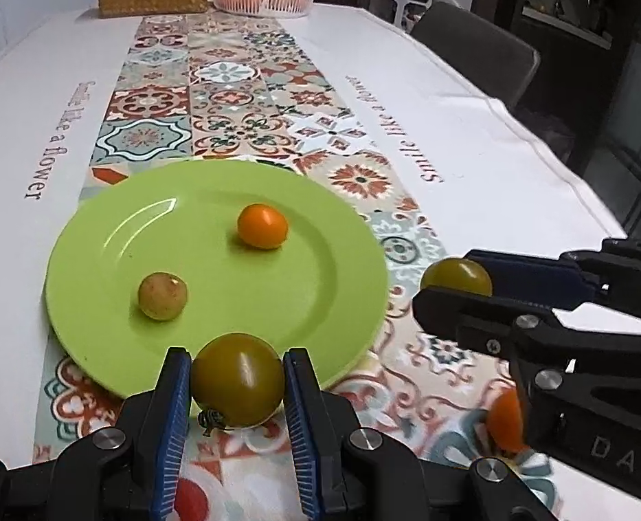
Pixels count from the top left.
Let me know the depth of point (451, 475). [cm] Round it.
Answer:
Approx. 8 cm
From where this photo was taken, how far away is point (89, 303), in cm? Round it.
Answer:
Approx. 22 cm
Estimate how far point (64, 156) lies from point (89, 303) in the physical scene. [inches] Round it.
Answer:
Approx. 8 in
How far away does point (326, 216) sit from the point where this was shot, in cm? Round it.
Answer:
Approx. 31 cm
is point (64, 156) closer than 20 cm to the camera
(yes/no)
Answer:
No
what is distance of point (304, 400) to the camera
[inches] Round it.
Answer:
Approx. 4 in
